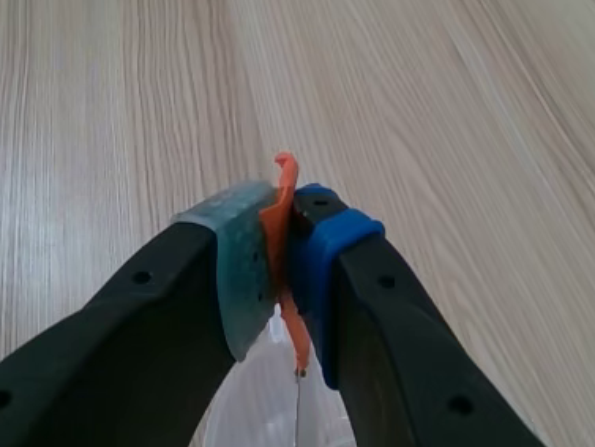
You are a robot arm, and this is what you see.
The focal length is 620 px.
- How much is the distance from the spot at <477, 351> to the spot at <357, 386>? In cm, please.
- 22.1 centimeters.
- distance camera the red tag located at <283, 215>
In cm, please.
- 11.8 centimeters.
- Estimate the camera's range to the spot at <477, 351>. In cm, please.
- 29.5 centimeters.
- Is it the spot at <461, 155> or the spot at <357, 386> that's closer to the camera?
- The spot at <357, 386>.
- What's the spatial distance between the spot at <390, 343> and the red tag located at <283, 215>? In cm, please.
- 4.8 centimeters.
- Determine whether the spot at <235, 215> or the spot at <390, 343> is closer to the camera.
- The spot at <390, 343>.
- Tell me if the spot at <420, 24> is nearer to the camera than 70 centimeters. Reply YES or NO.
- YES.
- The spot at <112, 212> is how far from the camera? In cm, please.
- 36.4 centimeters.
